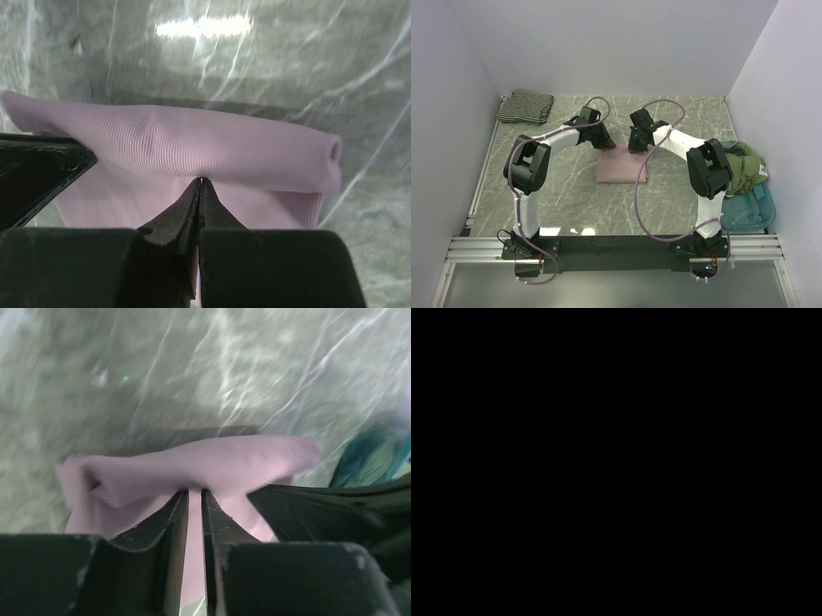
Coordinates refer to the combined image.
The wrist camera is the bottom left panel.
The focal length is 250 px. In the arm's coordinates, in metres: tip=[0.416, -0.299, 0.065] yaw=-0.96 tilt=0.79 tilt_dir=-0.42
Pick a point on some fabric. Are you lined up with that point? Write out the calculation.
Fabric: pixel (194, 492)
Going straight down, the gripper lands at: (174, 478)
Error right in the picture: about 0.016 m
Error up in the picture: about -0.019 m
Picture right, in the arm's axes = (cos(yaw), sin(yaw)) = (cos(-0.96), sin(-0.96)) = (0.574, -0.819)
Picture up, in the arm's axes = (-sin(yaw), cos(yaw)) = (0.819, 0.574)
Move = error right * picture right + error up * picture up = 0.016 * (0.574, -0.819) + (-0.019) * (0.819, 0.574) = (-0.006, -0.024) m
New position = tip + move = (0.416, -0.299) + (-0.006, -0.024) = (0.410, -0.323) m
Distance to move = sqrt((-0.006)^2 + (-0.024)^2) = 0.025 m
Lined up (within 0.02 m)? 0.025 >= 0.02, so no
